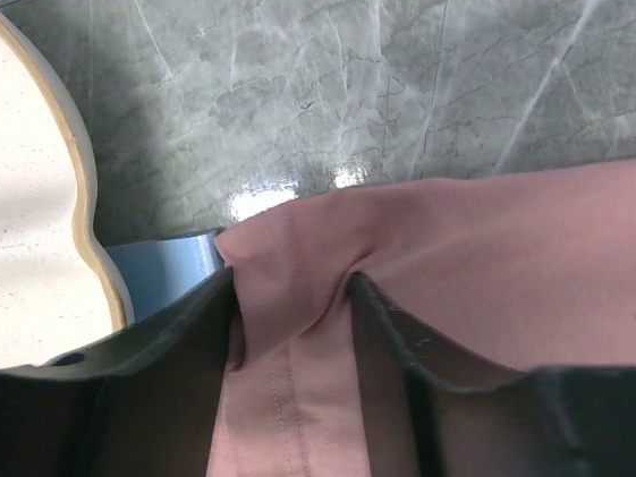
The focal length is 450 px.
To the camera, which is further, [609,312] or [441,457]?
[609,312]

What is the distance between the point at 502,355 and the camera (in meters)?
0.142

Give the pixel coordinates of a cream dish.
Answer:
[5,180]

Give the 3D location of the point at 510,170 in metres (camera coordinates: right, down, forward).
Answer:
(0.061, -0.021, 0.140)

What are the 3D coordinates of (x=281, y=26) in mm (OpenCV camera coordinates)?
(-12, -70, 143)

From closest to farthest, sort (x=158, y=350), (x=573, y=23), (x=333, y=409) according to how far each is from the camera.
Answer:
(x=158, y=350), (x=573, y=23), (x=333, y=409)

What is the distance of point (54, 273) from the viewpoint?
144 millimetres

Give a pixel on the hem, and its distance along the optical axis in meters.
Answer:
[289,384], 0.154 meters

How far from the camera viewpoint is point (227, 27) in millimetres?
146

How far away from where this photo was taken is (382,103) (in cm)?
14.3

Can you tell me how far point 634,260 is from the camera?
0.427 ft

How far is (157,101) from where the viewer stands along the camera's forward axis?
0.155 meters

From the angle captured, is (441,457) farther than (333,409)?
No

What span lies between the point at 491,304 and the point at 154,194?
4.79 inches

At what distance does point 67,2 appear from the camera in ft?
0.503

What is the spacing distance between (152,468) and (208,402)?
37 mm

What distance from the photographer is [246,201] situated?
15.6cm

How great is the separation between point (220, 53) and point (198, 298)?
8.5 centimetres

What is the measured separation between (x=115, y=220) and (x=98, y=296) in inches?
1.25
